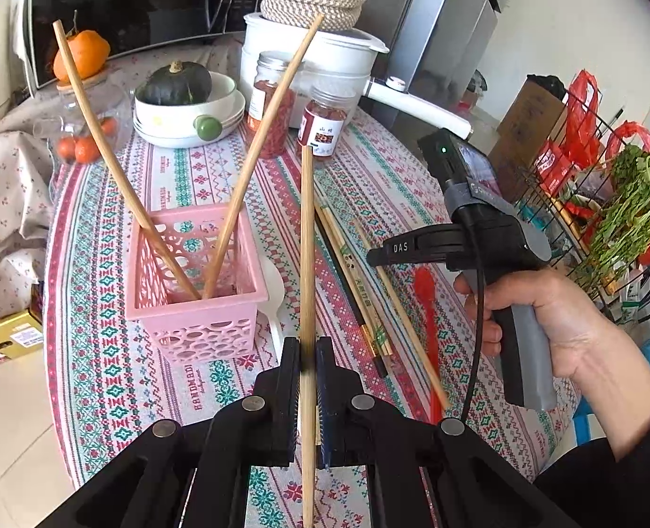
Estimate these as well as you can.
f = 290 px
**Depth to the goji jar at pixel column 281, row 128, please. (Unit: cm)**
Roughly 36.1 centimeters

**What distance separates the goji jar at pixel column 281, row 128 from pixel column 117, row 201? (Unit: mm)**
Roughly 234 millimeters

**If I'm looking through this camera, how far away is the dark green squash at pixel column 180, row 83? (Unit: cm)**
Roughly 29.8 centimeters

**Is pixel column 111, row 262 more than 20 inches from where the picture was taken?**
No

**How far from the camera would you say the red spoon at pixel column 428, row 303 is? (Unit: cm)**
Roughly 30.7 centimeters

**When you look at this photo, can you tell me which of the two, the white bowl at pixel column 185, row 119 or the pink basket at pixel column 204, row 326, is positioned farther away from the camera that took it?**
The white bowl

